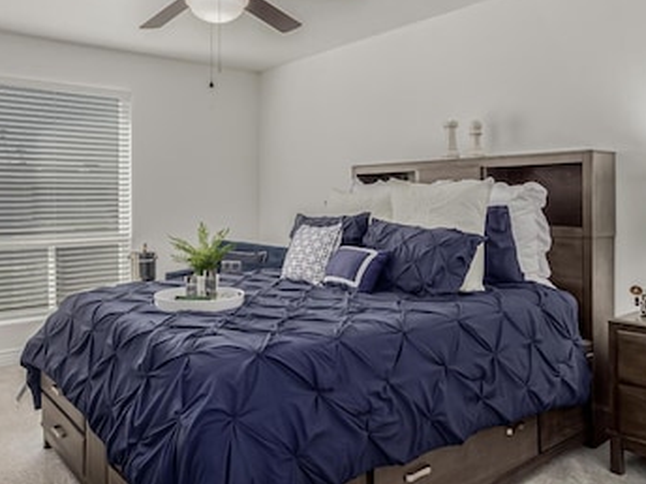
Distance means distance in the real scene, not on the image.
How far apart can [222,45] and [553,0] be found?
2.50 meters

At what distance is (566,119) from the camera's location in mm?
3323

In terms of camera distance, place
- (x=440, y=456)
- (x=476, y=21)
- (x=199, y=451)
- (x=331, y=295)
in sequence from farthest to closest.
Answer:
1. (x=476, y=21)
2. (x=331, y=295)
3. (x=440, y=456)
4. (x=199, y=451)

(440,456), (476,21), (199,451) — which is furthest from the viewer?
(476,21)

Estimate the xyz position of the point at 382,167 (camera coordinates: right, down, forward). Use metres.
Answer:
(0.42, -0.56, 4.13)

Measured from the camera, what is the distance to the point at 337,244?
3152mm

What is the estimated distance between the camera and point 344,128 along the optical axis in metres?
4.66

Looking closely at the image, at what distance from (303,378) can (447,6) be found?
2.87m

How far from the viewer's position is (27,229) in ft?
13.8

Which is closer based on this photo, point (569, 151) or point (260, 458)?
point (260, 458)

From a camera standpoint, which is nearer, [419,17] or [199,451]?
[199,451]

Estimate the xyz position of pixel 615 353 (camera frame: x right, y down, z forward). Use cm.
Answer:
(134, 51, 276)

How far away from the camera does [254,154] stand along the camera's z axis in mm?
5562

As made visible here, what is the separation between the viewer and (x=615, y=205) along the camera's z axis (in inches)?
124

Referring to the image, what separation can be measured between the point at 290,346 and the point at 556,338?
1.51 m

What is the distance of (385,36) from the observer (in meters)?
4.25

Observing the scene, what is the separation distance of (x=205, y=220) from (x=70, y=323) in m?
2.76

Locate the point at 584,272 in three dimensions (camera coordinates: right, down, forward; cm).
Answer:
(136, 15, 307)

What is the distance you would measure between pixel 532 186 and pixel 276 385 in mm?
2137

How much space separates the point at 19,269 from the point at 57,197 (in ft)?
2.05

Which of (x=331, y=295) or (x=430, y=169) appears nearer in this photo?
(x=331, y=295)

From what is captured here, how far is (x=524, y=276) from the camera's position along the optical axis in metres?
3.06

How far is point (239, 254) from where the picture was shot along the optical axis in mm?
4048
